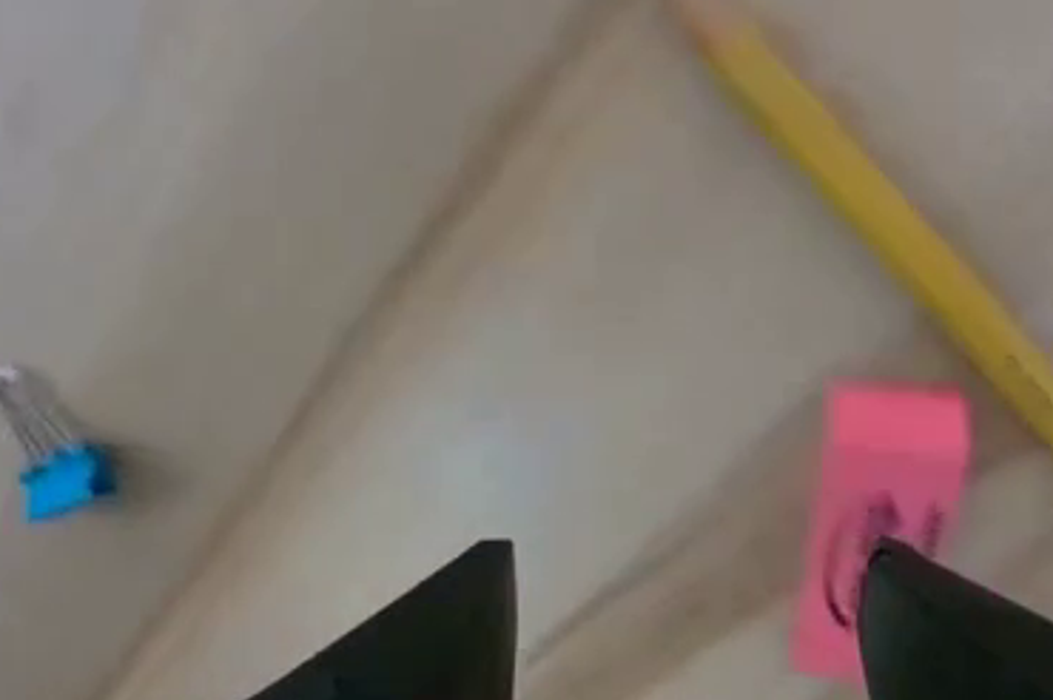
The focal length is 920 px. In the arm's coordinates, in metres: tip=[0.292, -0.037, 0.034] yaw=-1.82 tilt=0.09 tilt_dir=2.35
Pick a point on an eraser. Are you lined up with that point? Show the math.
Eraser: at (895, 442)
Going straight down, the gripper lands at: (679, 435)
Offset right in the image ≈ 0.033 m
Offset up in the image ≈ 0.001 m
Image right, in the arm's axes = (cos(yaw), sin(yaw)) = (cos(-1.82), sin(-1.82)) = (-0.247, -0.969)
Image up, in the arm's axes = (-sin(yaw), cos(yaw)) = (0.969, -0.247)
Move = offset right × image right + offset up × image up = 0.033 × (-0.247, -0.969) + 0.001 × (0.969, -0.247) = (-0.007, -0.032) m
New position = tip + move = (0.292, -0.037) + (-0.007, -0.032) = (0.285, -0.069) m
Distance to move = √((-0.007)² + (-0.032)²) = 0.033 m
Lined up (within 0.02 m)? 0.033 ≥ 0.02, so no
